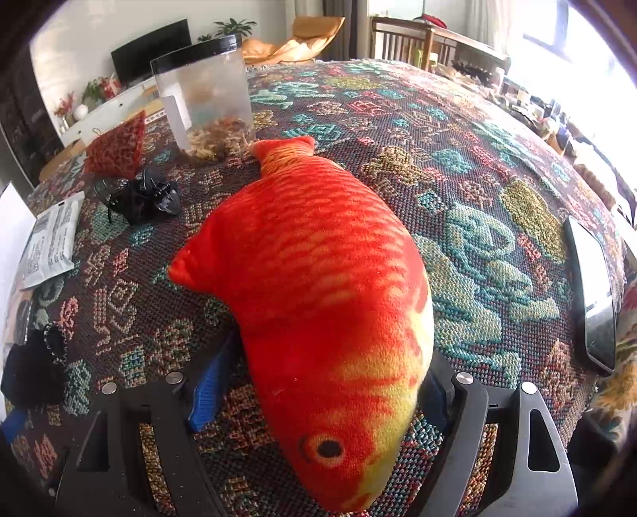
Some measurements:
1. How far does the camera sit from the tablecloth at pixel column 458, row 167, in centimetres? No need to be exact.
20 centimetres
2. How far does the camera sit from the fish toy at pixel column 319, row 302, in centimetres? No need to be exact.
8 centimetres
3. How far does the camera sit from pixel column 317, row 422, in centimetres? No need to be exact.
6 centimetres
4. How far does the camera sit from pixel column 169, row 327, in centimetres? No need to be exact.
12 centimetres
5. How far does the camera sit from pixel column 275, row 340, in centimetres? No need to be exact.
8 centimetres
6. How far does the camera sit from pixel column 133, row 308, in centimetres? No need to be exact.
13 centimetres
